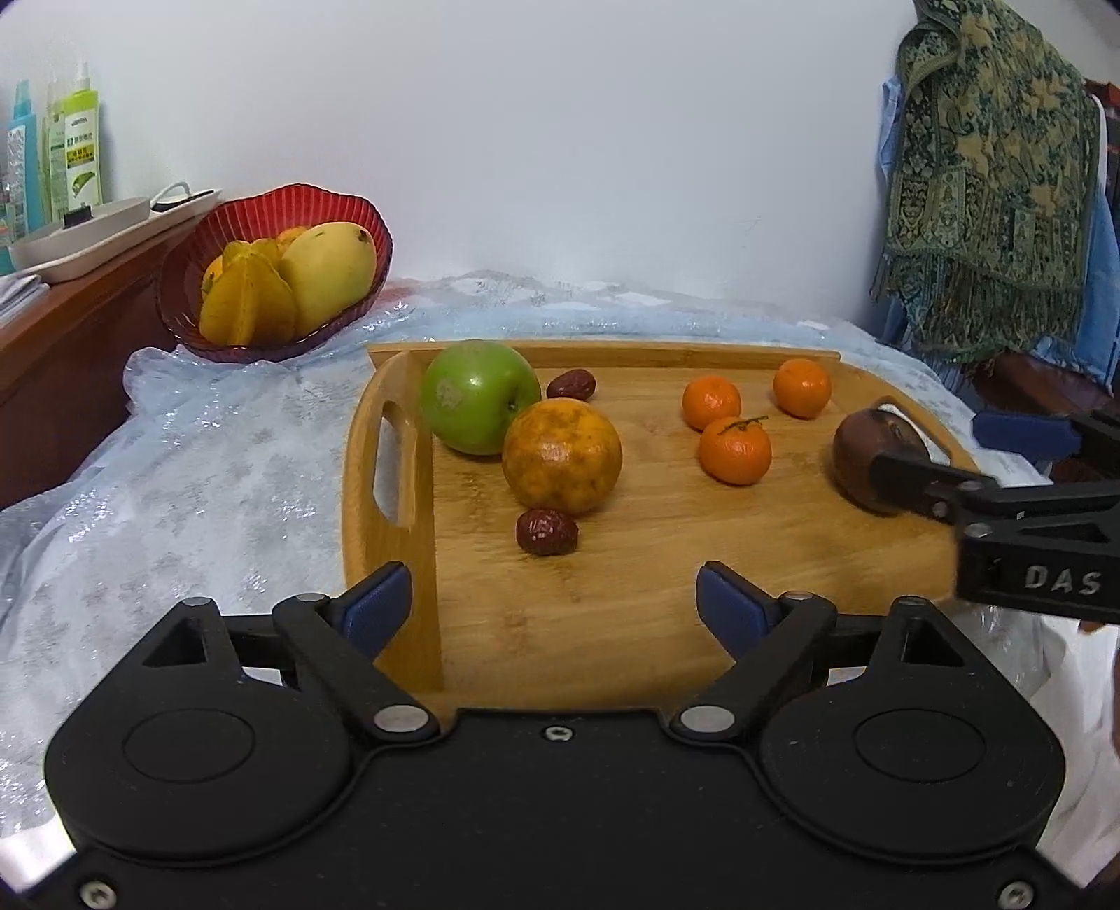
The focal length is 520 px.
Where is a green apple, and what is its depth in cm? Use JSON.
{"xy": [477, 396], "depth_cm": 23.9}
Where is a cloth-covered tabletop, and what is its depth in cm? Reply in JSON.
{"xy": [211, 477], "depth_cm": 24.8}
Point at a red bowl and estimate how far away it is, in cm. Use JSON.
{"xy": [211, 232], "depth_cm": 39.4}
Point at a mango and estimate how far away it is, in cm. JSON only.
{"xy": [330, 267], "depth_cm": 34.9}
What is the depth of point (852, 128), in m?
0.563
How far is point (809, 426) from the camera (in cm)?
33.0
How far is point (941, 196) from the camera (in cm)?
52.3
